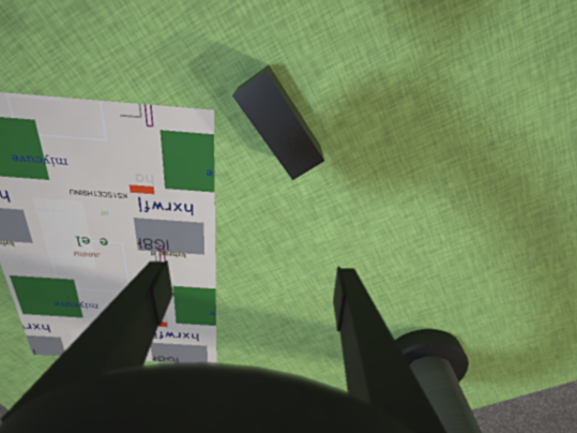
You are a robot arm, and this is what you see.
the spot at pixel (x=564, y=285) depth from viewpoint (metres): 0.365
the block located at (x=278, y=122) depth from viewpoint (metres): 0.244
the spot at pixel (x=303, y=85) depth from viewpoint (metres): 0.266
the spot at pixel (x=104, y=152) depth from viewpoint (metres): 0.292
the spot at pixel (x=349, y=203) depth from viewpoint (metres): 0.317
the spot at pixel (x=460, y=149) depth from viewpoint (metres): 0.292
